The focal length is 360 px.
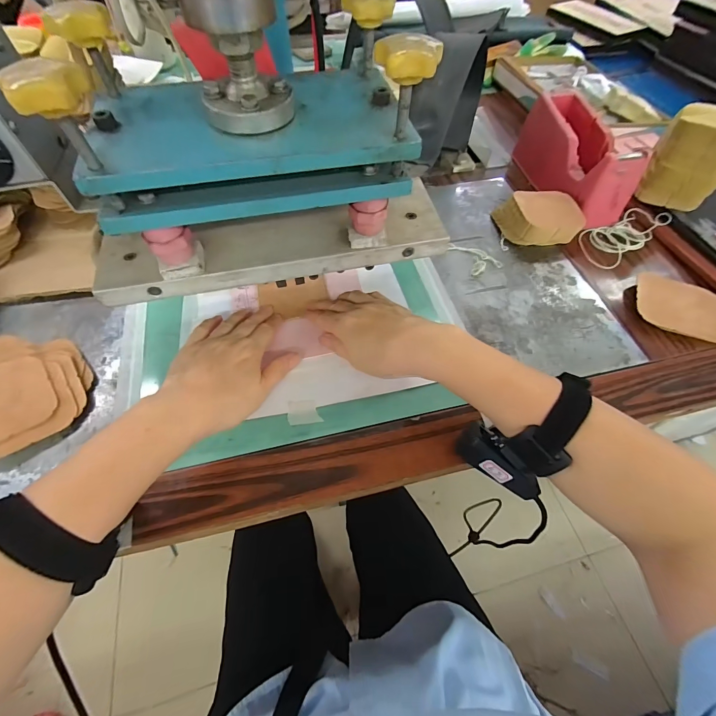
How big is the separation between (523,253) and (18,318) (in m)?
0.61

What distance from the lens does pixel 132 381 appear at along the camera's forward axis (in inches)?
14.24

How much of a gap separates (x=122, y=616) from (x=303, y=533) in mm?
682

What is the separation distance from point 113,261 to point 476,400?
0.32m

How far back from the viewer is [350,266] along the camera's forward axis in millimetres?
320

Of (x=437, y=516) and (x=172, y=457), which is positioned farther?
(x=437, y=516)

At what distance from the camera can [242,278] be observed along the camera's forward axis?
30.9cm

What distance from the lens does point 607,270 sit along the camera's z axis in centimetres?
44.6

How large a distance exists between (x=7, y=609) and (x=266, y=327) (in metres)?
0.25

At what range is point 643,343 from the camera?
1.284ft

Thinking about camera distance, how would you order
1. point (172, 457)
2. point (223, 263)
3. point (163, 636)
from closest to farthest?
1. point (172, 457)
2. point (223, 263)
3. point (163, 636)

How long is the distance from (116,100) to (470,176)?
476 millimetres

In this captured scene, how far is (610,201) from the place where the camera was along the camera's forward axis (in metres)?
0.46

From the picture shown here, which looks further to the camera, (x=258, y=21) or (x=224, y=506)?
(x=224, y=506)

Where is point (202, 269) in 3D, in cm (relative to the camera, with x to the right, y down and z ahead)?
(-12.9, -7.3, 29.5)

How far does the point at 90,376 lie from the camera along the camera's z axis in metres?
0.36

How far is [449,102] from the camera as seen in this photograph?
40.0 centimetres

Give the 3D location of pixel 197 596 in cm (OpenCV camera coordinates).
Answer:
(-41.1, 61.3, 91.8)

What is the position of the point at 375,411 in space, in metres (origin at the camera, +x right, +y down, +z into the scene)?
(0.017, 0.051, 0.346)

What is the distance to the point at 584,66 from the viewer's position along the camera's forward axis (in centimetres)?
68.4

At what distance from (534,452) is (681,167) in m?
0.46

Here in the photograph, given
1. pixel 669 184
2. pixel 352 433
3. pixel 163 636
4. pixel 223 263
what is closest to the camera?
pixel 223 263
